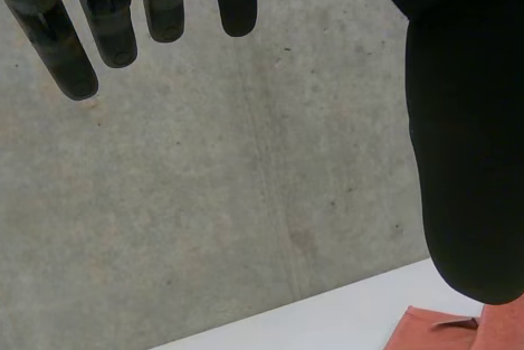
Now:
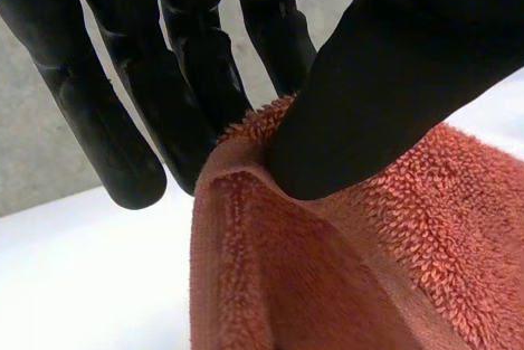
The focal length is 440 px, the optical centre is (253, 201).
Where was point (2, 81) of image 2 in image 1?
[123, 242]
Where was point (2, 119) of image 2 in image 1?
[120, 274]
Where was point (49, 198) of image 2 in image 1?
[153, 344]
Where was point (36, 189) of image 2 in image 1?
[142, 335]
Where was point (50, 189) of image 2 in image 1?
[155, 335]
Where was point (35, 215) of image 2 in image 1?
out of view
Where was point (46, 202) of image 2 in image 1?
[150, 348]
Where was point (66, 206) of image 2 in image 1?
out of view
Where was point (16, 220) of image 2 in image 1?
out of view
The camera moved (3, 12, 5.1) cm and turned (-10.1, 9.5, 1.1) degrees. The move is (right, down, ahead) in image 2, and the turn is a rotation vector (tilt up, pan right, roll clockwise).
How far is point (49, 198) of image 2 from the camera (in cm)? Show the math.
Match in image 1: (153, 344)
Lens distortion: small
With the camera's turn undone = (153, 344) rotated by (10.1, -9.5, -1.1) degrees = (81, 270)
Shift in y = 270 - 198 = 72 px
Pixels from centre = 270 - 201 = 69 px
Depth = (focal length * move down - pixels from centre * move ahead) / shift = (440 * 12 - 69 * 5.1) / 72 = (5280 - 351.9) / 72 = 4928.1 / 72 = 68.4 cm
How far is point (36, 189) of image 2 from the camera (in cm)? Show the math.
Match in image 1: (142, 335)
Lens distortion: small
With the camera's turn undone = (142, 335) rotated by (10.1, -9.5, -1.1) degrees = (68, 262)
Shift in y = 262 - 189 = 73 px
Pixels from centre = 262 - 201 = 61 px
Depth = (focal length * move down - pixels from centre * move ahead) / shift = (440 * 12 - 61 * 5.1) / 73 = (5280 - 311.1) / 73 = 4968.9 / 73 = 68.1 cm
